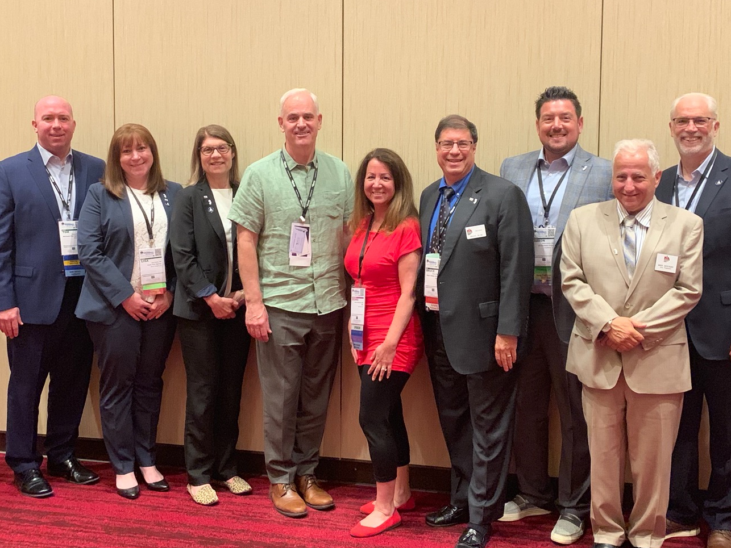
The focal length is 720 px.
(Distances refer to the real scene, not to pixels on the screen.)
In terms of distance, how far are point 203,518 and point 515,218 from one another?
6.57ft

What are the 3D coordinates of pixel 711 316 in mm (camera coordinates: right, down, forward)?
(1405, 167, 2904)

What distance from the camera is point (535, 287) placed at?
10.5 ft

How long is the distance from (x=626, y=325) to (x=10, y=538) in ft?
9.05

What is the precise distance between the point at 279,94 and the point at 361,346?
59.0 inches

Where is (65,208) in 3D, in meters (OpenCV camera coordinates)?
(-1.55, -0.35, 3.71)

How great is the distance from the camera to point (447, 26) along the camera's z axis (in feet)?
11.7

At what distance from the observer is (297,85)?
12.4ft

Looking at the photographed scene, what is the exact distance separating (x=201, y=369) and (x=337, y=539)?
1.07 metres

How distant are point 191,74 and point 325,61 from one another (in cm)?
78

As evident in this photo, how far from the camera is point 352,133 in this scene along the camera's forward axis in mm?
3737

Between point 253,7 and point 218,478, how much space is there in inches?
99.0

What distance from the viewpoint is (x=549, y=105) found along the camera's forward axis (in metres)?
3.08

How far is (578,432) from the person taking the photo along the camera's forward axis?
324 cm

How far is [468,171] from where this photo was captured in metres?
3.06

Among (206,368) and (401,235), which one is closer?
(401,235)

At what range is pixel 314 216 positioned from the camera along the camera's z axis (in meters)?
3.38

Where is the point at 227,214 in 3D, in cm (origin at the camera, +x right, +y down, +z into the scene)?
(-69, -30, 355)

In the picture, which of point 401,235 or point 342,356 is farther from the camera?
point 342,356

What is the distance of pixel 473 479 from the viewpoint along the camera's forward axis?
10.3ft
